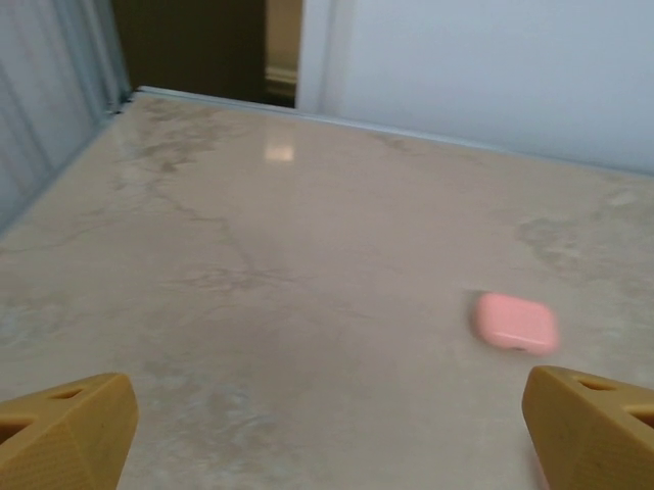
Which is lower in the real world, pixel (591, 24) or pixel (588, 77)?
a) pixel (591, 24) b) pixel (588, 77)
b
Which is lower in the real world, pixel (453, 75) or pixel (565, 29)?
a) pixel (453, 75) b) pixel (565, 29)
a
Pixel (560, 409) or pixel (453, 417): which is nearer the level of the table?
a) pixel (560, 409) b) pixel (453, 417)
b
